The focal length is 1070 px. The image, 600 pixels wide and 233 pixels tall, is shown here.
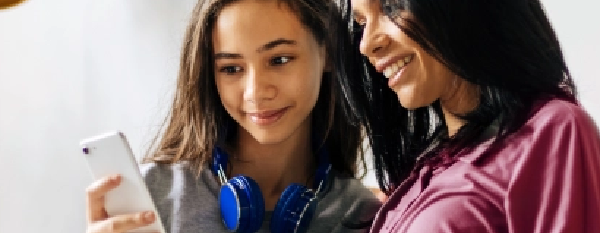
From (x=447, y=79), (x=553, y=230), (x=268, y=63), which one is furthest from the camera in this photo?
(x=268, y=63)

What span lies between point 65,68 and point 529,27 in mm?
1809

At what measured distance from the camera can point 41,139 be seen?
9.69 feet

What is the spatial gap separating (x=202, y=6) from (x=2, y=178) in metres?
1.55

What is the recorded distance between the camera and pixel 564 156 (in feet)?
3.93

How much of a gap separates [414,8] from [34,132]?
1892mm

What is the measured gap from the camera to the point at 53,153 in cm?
293

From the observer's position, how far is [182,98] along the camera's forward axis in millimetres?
1734

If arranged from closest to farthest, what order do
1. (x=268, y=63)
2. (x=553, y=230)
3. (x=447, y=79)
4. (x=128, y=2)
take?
(x=553, y=230)
(x=447, y=79)
(x=268, y=63)
(x=128, y=2)

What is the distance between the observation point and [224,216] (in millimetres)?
1633

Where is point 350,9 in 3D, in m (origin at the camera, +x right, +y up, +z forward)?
(0.07, 0.15, 1.53)

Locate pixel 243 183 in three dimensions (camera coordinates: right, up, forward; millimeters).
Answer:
(-84, -100, 1602)

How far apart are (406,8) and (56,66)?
1761 millimetres

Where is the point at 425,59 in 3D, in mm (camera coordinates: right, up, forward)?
(158, 72, 1345)

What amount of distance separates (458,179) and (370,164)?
80cm

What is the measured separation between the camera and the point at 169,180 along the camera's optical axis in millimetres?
1707

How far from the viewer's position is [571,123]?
1209 millimetres

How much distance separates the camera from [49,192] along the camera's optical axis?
294 centimetres

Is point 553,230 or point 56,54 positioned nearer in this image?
point 553,230

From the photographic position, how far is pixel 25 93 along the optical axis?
2.97 meters

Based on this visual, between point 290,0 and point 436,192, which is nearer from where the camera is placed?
point 436,192

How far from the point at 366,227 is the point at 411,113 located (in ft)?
0.63
